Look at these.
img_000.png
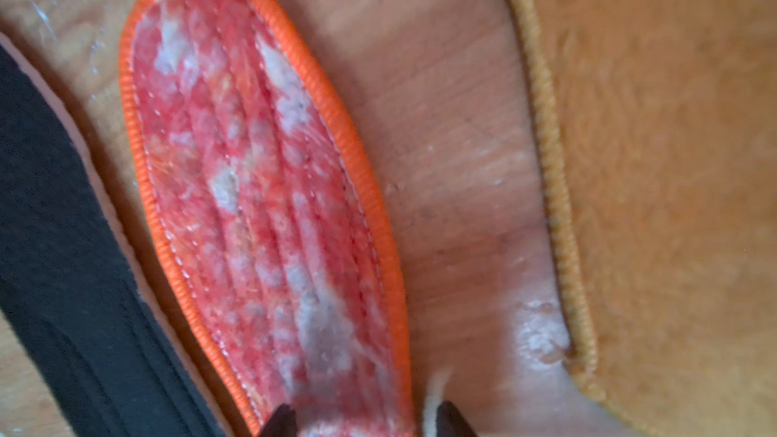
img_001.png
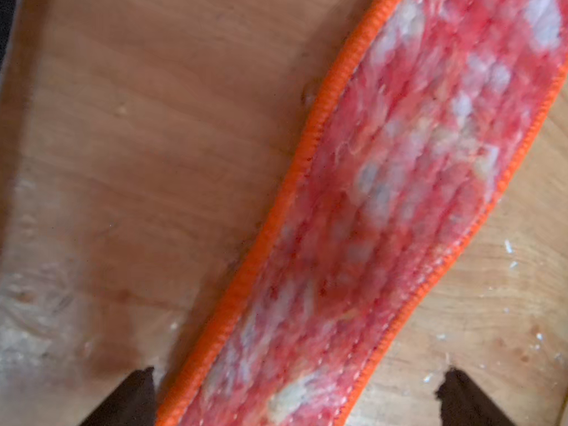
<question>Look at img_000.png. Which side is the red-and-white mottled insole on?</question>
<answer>Left.</answer>
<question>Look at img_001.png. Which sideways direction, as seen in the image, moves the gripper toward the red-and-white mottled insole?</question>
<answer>Right.</answer>
